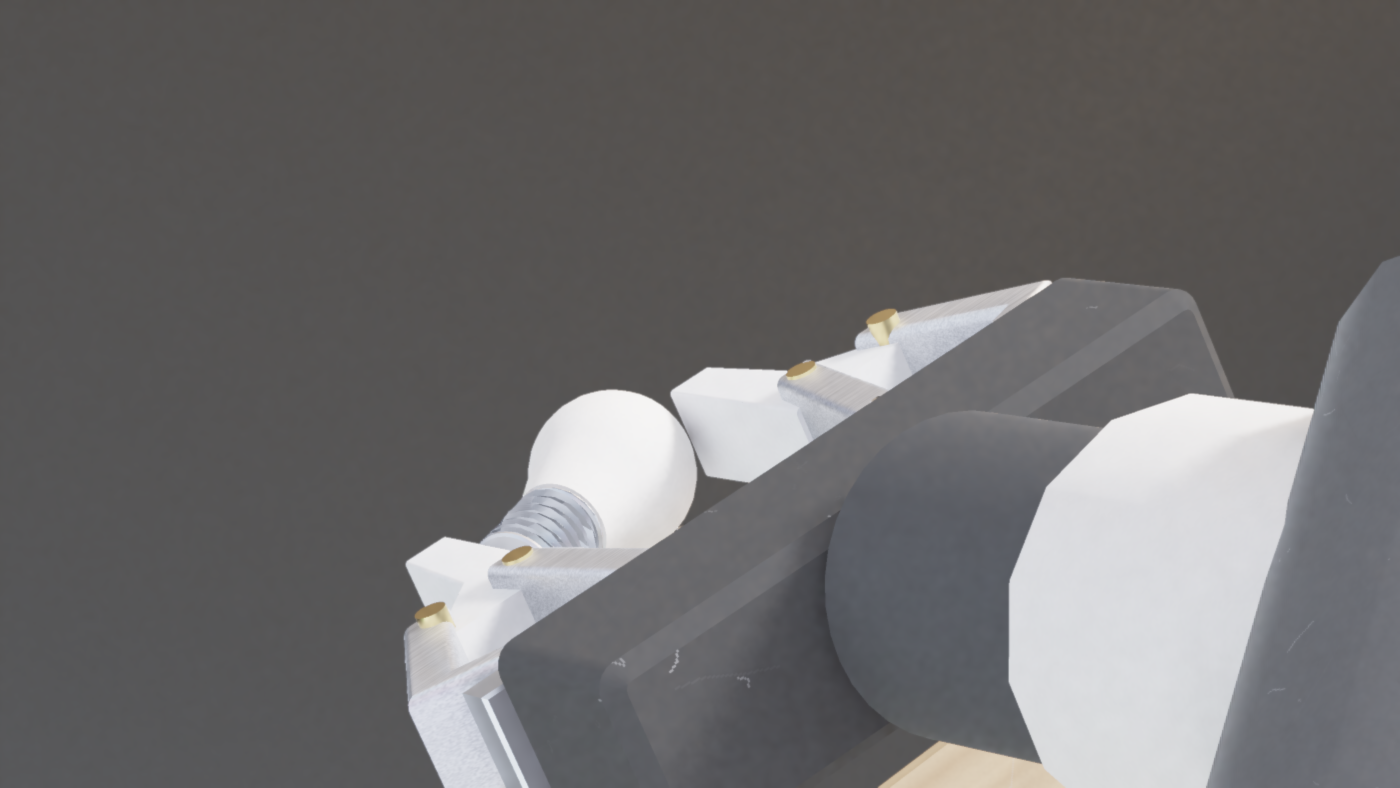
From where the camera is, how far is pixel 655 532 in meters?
0.829

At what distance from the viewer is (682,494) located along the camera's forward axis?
2.720 ft

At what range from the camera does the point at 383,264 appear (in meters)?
1.929

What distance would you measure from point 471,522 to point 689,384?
105.0 cm

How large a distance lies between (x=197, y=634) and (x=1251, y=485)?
1.218 meters

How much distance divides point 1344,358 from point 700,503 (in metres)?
1.231

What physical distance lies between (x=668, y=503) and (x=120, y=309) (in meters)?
1.111

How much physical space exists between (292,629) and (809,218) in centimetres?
22.6

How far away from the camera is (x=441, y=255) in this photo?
6.335 feet

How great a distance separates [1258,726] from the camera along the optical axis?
626 millimetres

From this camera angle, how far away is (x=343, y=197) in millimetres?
1942

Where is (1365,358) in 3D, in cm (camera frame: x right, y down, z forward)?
(7.4, -0.4, 64.8)

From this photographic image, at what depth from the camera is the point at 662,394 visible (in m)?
1.904

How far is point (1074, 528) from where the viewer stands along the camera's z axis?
68.6 cm

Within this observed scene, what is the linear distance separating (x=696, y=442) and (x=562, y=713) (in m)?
0.106

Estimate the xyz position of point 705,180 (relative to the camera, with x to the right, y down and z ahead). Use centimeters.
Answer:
(0.2, -7.1, 194.5)

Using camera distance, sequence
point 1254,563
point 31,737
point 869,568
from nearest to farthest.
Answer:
point 1254,563 → point 869,568 → point 31,737

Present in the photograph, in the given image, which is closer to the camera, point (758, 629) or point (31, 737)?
point (758, 629)

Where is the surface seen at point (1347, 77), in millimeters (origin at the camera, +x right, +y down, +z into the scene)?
(218, -106, 1964)

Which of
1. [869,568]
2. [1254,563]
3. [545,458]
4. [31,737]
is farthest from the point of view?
[31,737]

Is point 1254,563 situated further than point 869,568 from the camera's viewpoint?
No

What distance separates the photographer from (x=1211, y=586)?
0.660 m
